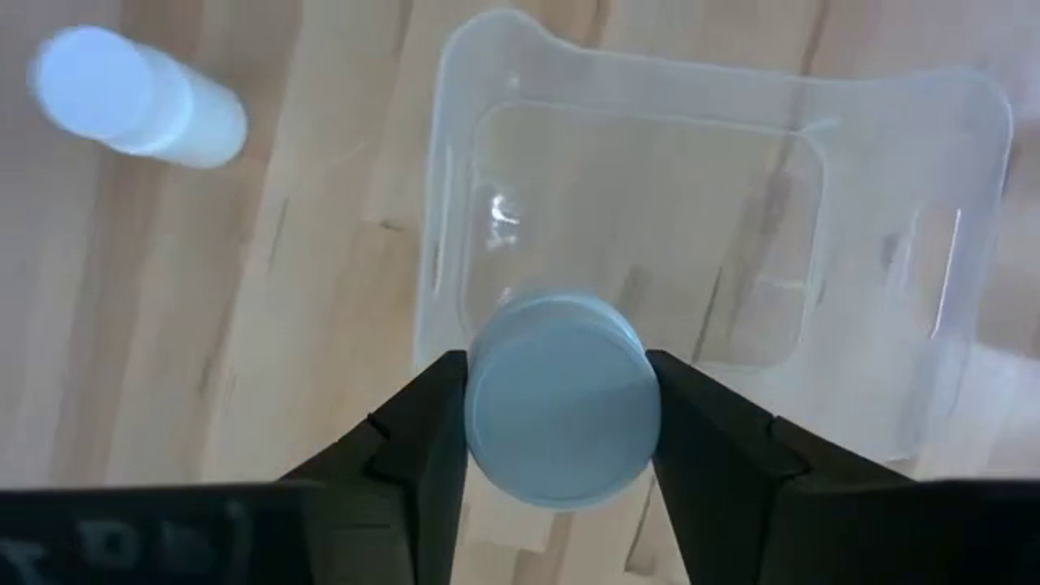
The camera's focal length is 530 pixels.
Operator: To crop this photo so the round cap at (561, 389) stays in but the white bottle at (127, 98) is cut off, which side should I trim from, right or left?
Robot: left
Operator: For a person standing where the camera is and facing the same way, which hand, left or right, is nearer to the white bottle at (127, 98)?
Robot: left
Operator: Does the white bottle at (127, 98) fail to be farther from the lens than the round cap at (561, 389)?
Robot: no
Operator: In 'the round cap at (561, 389) is ___ the camera than the white bottle at (127, 98)', which phrase, closer to or farther from, would make the sentence wrong?
Robot: farther from
